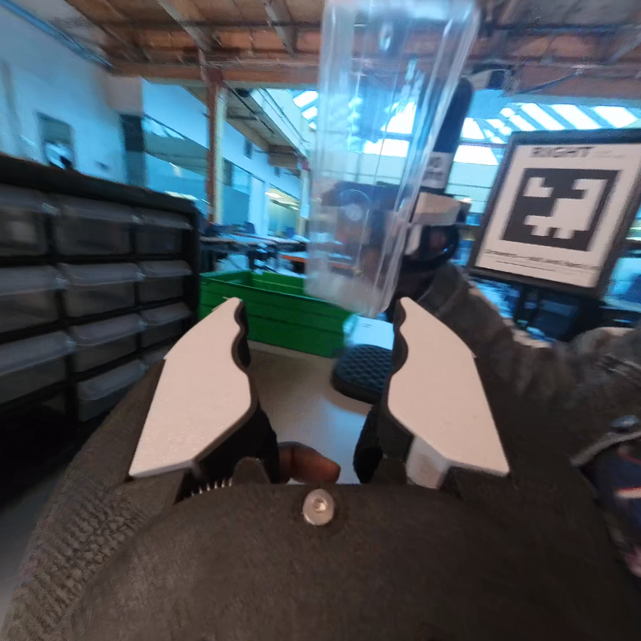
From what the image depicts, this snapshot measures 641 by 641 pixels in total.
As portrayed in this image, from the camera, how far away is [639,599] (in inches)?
5.77

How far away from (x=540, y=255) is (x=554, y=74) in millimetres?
4383

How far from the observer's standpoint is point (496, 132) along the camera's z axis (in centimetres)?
438.1

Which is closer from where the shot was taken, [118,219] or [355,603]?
[355,603]

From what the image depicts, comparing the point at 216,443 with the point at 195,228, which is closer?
the point at 216,443

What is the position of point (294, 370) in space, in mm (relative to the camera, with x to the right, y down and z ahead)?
(-39, 76, 420)

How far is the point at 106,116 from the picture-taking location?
448.3 cm

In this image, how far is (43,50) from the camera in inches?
140.87

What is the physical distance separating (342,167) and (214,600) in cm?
14.2

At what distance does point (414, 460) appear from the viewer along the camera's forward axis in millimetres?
67

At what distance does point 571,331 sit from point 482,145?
419.0 centimetres

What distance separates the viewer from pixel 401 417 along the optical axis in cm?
7.0

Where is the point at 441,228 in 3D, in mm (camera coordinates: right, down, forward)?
(89, -68, 200)

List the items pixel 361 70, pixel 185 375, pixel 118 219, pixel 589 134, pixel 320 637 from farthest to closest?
pixel 589 134 → pixel 118 219 → pixel 361 70 → pixel 185 375 → pixel 320 637

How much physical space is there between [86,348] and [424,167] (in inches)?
10.60

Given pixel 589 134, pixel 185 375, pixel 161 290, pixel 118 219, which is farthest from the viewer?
pixel 589 134

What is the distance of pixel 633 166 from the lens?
18.92 inches

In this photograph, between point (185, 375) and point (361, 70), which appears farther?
point (361, 70)

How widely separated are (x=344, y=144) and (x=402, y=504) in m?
0.13

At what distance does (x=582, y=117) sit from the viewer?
3.77 meters

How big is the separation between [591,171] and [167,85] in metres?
6.50

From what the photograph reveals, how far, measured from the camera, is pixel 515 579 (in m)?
0.04

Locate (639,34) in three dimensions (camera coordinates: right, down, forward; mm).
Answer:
(3107, -2788, 2621)
